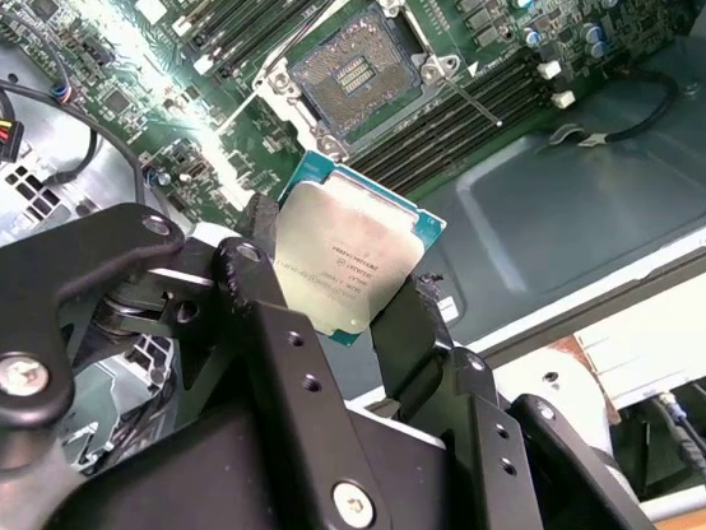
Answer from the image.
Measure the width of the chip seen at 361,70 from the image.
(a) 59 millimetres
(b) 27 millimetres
a
